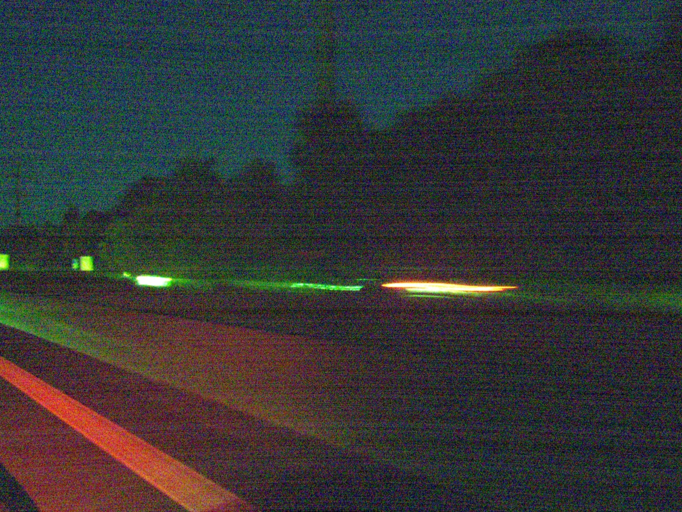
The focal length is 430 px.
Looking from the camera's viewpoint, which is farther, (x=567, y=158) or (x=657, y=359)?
(x=567, y=158)

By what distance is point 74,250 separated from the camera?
226ft

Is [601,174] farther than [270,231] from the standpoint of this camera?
No

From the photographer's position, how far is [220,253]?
46.8m

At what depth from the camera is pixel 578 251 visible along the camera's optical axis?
22.9 meters

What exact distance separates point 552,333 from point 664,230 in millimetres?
21526

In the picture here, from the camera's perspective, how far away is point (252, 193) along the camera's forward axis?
154ft

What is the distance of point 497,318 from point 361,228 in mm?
31003

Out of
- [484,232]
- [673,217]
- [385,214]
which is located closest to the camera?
[673,217]

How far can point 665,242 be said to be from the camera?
19617 mm

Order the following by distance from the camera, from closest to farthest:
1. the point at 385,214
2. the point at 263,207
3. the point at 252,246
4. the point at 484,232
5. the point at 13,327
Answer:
1. the point at 13,327
2. the point at 484,232
3. the point at 385,214
4. the point at 252,246
5. the point at 263,207

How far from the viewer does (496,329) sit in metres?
2.99

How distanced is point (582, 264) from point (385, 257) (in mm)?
12336

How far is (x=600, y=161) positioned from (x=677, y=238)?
5264 mm

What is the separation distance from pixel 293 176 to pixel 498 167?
19.6 m

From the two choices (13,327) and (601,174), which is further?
(601,174)

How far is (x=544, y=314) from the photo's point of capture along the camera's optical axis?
300 centimetres

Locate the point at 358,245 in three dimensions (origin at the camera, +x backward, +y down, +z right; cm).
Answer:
(-3347, -82, 135)

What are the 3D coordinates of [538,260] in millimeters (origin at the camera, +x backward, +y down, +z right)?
(-22831, 243, 10398)

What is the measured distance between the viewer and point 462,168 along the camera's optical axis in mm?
31187

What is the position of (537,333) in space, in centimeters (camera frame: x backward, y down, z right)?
(-282, 49, 128)

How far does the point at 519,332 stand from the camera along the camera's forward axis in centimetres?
291

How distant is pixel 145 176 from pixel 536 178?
2479 inches
